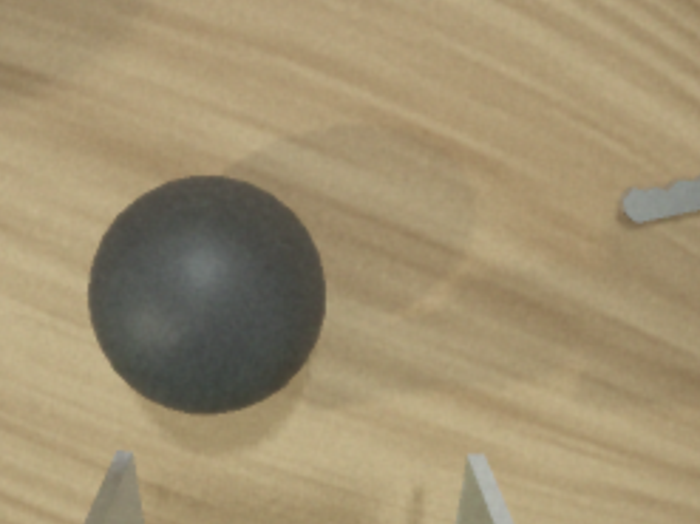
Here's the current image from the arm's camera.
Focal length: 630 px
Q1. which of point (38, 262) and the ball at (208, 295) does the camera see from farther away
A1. It's point (38, 262).

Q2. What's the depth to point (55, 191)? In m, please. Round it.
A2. The depth is 0.12m.

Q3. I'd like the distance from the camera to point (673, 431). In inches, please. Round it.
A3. That's 6in.

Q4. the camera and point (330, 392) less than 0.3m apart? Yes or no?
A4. Yes

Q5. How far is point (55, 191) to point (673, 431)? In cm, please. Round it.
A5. Estimated: 17cm.

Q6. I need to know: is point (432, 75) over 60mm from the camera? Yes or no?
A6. Yes

